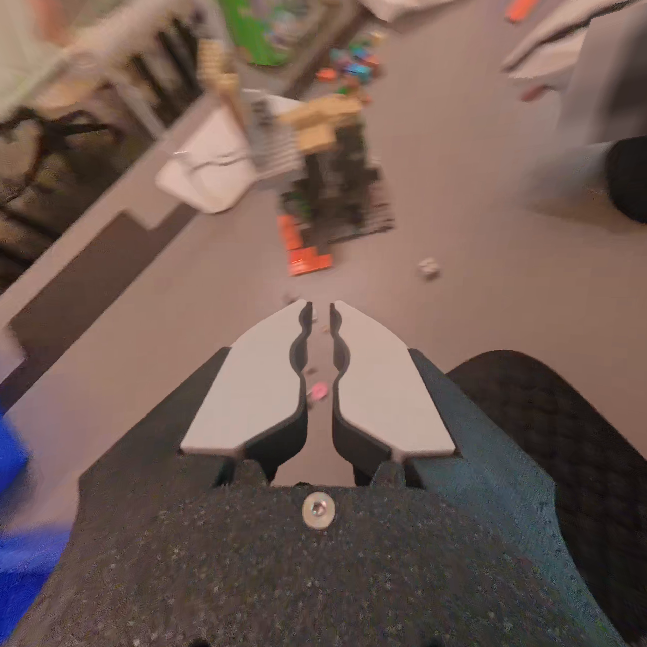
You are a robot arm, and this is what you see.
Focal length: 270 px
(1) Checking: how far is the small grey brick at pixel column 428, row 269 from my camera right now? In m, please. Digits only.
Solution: 0.278
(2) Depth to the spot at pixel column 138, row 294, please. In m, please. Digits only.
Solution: 0.373
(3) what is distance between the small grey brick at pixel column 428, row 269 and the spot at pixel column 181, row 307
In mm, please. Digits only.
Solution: 301
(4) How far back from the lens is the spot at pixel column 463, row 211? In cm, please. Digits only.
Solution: 30.1
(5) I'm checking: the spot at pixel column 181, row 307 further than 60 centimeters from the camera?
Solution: no
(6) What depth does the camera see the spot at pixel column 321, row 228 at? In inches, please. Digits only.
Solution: 13.1
